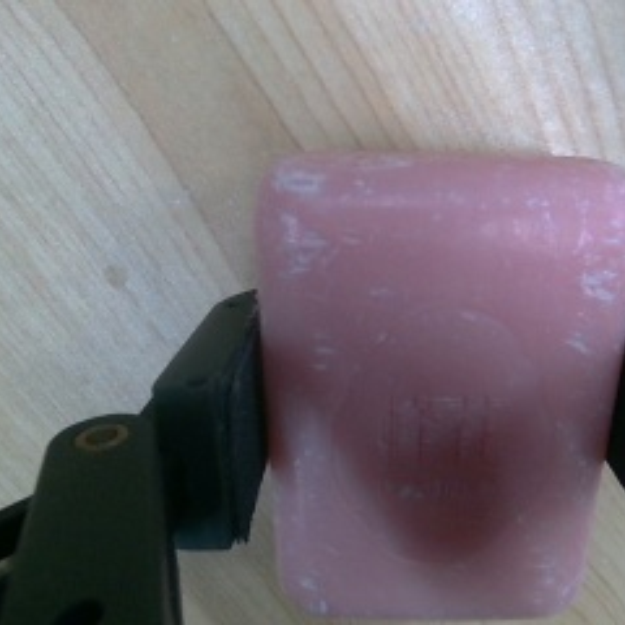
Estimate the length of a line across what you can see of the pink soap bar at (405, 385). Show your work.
True size ≈ 4.5 cm
Endpoints: (268, 382), (614, 390)
Apparent size = √((614 − 268)² + (390 − 382)²) = 346 px
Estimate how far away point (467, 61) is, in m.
0.093
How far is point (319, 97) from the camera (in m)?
0.094
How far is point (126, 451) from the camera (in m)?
0.062
